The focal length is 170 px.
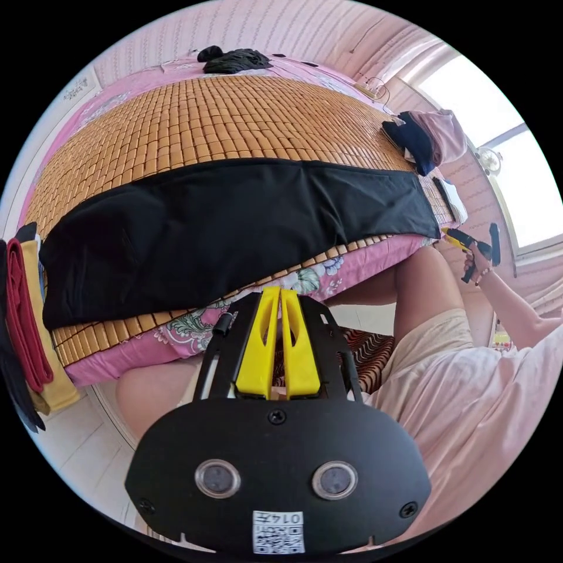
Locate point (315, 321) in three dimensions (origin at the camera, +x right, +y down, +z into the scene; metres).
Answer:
(0.018, 0.019, 0.092)

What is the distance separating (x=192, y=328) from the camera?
191 millimetres

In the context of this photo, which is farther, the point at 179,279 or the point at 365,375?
the point at 365,375

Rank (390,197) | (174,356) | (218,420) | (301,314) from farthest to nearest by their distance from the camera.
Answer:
(390,197) > (174,356) > (301,314) > (218,420)

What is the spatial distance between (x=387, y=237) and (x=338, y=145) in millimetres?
266

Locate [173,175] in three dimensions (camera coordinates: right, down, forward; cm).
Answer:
(-15.8, -16.1, 17.3)

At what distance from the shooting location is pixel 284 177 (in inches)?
9.04

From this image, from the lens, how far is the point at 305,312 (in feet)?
0.32

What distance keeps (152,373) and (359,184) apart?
505 mm

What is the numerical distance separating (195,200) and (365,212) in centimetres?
29.4

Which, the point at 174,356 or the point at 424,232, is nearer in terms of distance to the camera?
the point at 174,356

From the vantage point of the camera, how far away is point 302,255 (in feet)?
0.75

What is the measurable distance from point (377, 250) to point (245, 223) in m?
0.26

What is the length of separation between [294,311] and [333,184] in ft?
0.91

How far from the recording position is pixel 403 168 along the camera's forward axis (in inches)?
15.94

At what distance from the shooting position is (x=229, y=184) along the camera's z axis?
196 millimetres

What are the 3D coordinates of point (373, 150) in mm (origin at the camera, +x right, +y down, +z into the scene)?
(282, -428, 363)

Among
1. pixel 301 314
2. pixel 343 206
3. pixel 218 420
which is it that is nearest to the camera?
pixel 218 420

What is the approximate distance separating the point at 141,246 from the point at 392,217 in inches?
18.26

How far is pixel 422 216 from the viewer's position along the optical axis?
37.3 cm

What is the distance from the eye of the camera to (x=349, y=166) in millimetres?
286

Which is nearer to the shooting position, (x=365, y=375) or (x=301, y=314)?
(x=301, y=314)

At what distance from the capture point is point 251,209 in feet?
0.66
